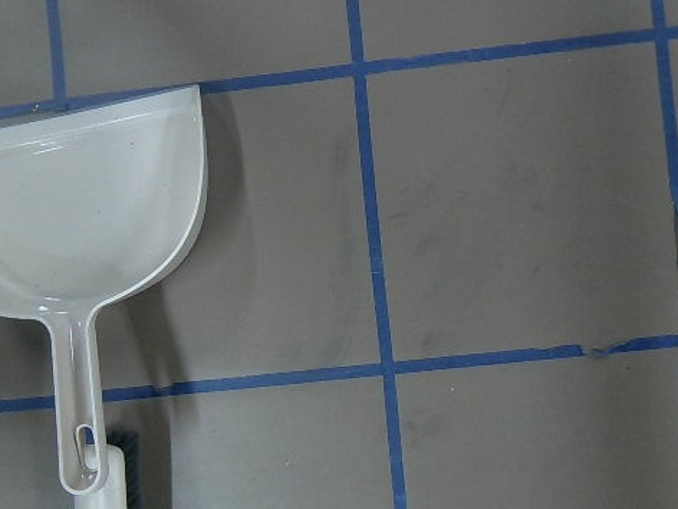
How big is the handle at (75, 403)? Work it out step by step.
Real span ~ 12.6 cm
Edge pixels: (67, 313), (84, 493)
Apparent span = sqrt((84 - 67)**2 + (493 - 313)**2) = 181 px
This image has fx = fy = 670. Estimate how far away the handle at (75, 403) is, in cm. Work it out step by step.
Distance from the camera = focal length * real span / apparent span = 670 * 12.6 / 181 = 46.6 cm
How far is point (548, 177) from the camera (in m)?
0.524
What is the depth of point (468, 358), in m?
0.529
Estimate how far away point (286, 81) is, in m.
0.532
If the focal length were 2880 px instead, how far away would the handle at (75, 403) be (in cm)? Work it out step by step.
Distance from the camera = focal length * real span / apparent span = 2880 * 12.6 / 181 = 200.5 cm
